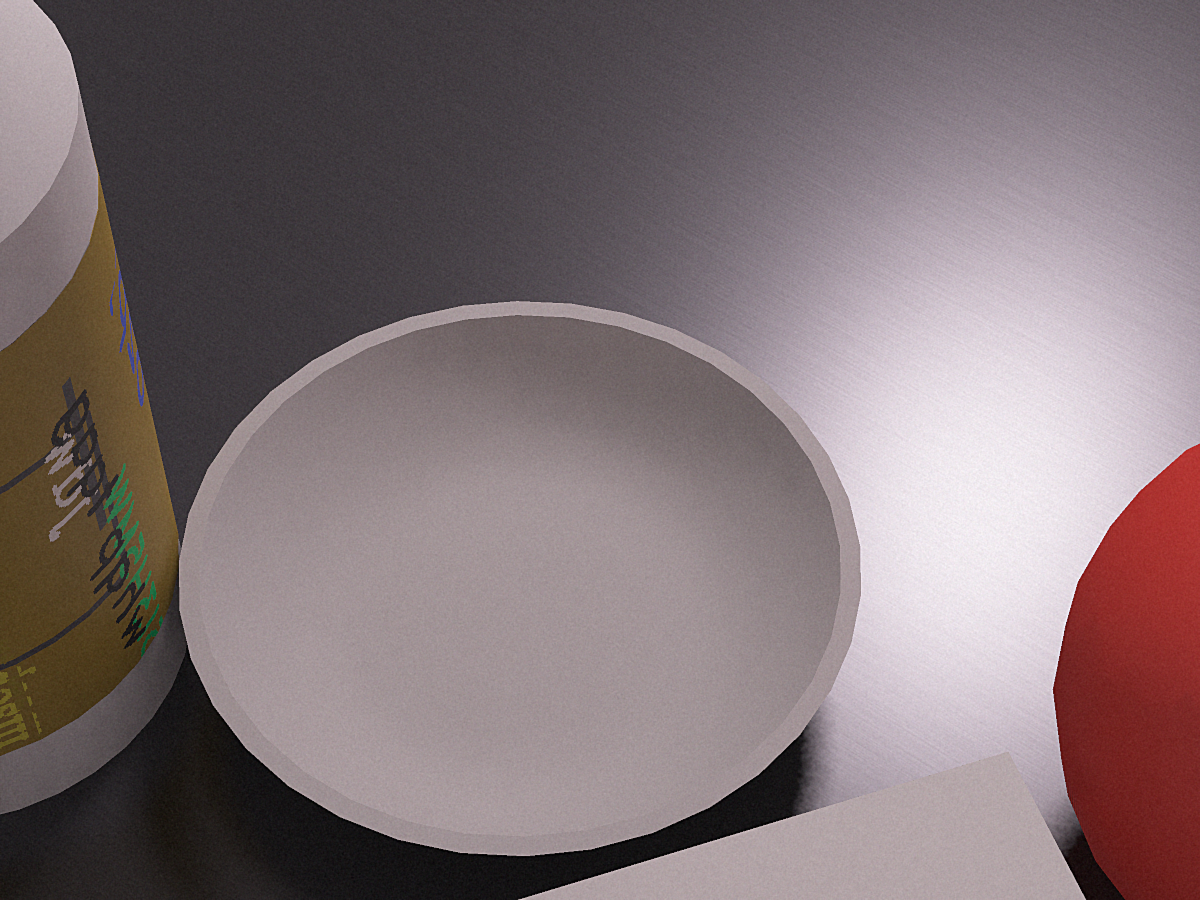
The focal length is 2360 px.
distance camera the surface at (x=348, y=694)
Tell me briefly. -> Close to 35.1 cm.
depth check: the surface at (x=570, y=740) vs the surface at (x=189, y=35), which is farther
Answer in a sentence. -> The more distant is the surface at (x=189, y=35).
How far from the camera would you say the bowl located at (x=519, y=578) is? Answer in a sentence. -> I'd estimate 36.5 cm.
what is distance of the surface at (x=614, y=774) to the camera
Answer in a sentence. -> I'd say 34.2 cm.
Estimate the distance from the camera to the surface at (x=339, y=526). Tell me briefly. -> 36.9 cm from the camera.
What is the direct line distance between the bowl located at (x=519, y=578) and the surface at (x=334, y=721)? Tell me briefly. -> Estimated: 3.9 cm.
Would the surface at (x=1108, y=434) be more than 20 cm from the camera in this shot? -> yep
